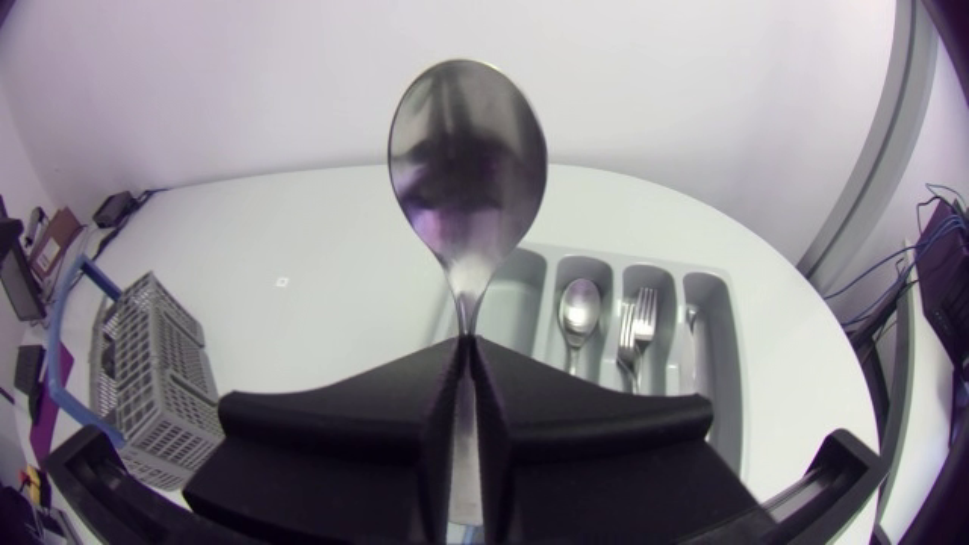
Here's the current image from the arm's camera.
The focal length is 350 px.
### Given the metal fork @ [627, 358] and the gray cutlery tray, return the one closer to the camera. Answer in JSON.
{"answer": "metal fork"}

